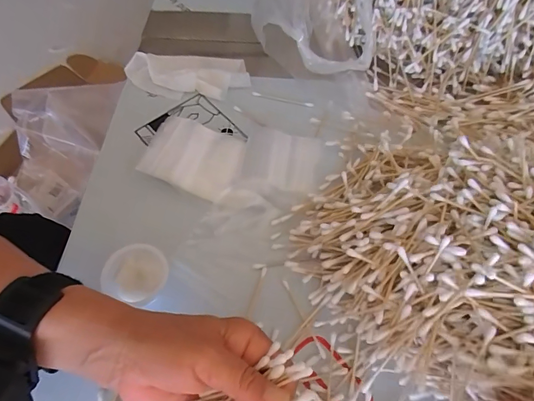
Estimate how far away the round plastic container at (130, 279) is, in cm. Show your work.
Endpoints: (100, 275), (168, 275)
Real size ≈ 5.8 cm
Size in pixels = 168 − 100 = 68 px
Focal length ≈ 380 px
Depth = focal length × real size ÷ size in pixels = 380 × 5.8 ÷ 68 = 32.4 cm
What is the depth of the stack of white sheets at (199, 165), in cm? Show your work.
Endpoints: (143, 154), (248, 196)
Real size ≈ 11.6 cm
Size in pixels = √((248 − 143)² + (196 − 154)²) = 113 px
Depth = focal length × real size ÷ size in pixels = 380 × 11.6 ÷ 113 = 39.0 cm
